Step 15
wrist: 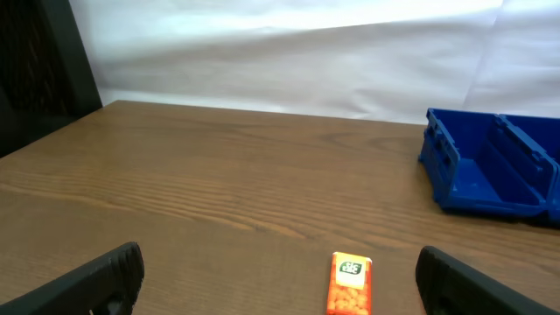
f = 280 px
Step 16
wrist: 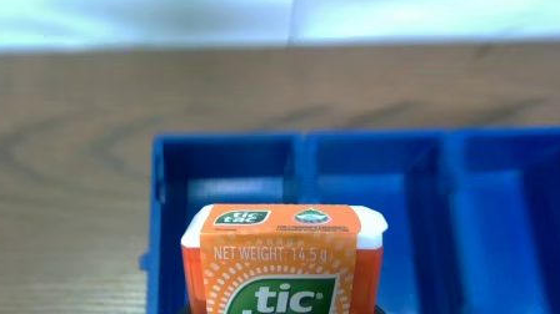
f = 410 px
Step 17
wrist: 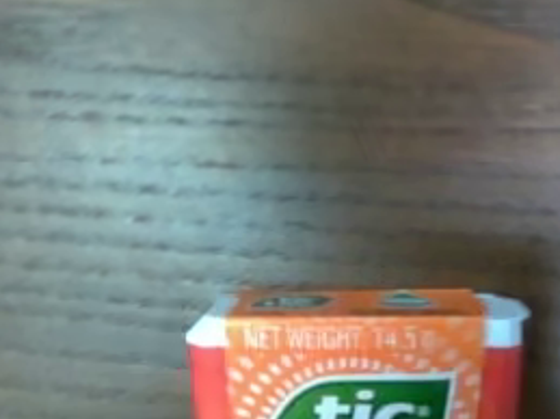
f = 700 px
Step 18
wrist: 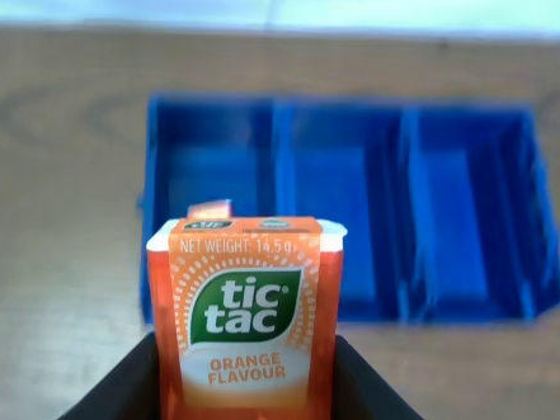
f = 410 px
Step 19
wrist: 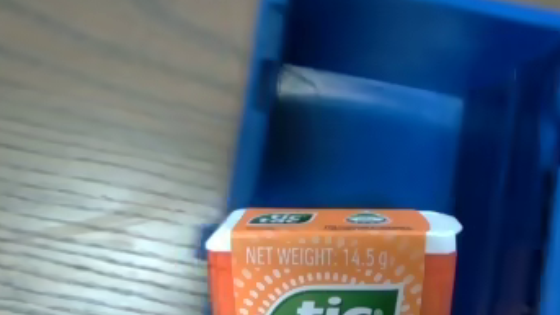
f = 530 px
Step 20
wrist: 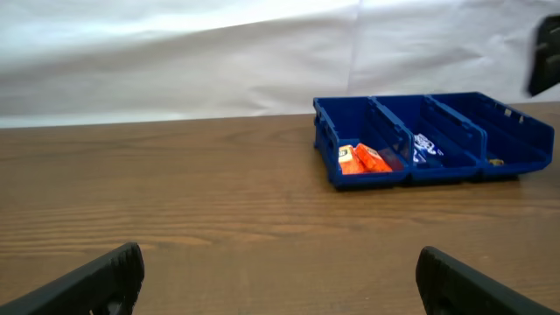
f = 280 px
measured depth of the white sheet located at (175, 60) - 21.1 inches
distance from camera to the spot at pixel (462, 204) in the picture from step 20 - 14.5 inches
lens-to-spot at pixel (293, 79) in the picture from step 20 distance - 22.3 inches
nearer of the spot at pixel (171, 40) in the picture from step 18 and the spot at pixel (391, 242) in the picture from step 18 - the spot at pixel (391, 242) in the picture from step 18
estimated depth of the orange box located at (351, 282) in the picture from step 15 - 10.2 inches
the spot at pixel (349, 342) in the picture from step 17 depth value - 2.8 inches
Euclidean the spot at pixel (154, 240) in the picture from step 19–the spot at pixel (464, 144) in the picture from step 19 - 5.3 inches
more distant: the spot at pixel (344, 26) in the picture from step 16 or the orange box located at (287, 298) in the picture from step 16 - the spot at pixel (344, 26) in the picture from step 16
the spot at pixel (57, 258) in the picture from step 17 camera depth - 3.7 inches
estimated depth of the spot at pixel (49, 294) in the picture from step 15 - 2.6 inches
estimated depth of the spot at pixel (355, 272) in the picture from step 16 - 2.7 inches
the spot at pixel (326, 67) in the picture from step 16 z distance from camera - 15.1 inches
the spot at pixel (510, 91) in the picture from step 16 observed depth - 15.2 inches
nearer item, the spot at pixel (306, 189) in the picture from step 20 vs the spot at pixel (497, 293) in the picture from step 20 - the spot at pixel (497, 293) in the picture from step 20
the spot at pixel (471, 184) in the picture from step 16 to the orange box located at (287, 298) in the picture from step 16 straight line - 12.6 inches
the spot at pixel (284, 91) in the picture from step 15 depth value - 23.5 inches
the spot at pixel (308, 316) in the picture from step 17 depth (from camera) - 2.9 inches
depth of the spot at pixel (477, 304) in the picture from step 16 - 9.1 inches
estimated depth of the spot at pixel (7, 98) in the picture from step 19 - 8.8 inches
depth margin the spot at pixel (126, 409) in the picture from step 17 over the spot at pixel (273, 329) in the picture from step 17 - 0.8 inches
